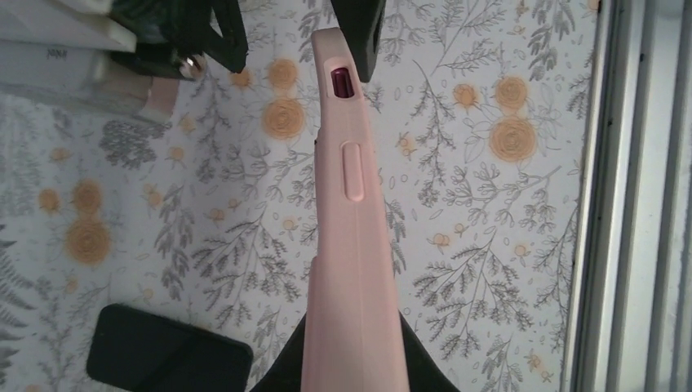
> What's the depth to the spot at (415,177), in meters? Answer in JSON.
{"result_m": 0.310}
> how far away is the spot at (184,232) from the camera in this shot
I need it in meters. Answer in JSON.
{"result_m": 0.325}
> How far would I have to move to get from the spot at (415,177) to the spot at (184,232) in a straight line, in meters? Answer in JSON.
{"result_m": 0.217}
> i need the depth for the spot at (578,359)
I need it in meters. Answer in JSON.
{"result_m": 0.298}
> Please report the distance between the lens and the spot at (111,358). I need it in meters. Answer in JSON.
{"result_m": 0.321}
> How far is the spot at (2,190) from me, looking through this camera, in meters? Answer in JSON.
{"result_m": 0.339}
> 0.5 meters — is the spot at (289,164) closer than that to the camera? Answer in JSON.
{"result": true}
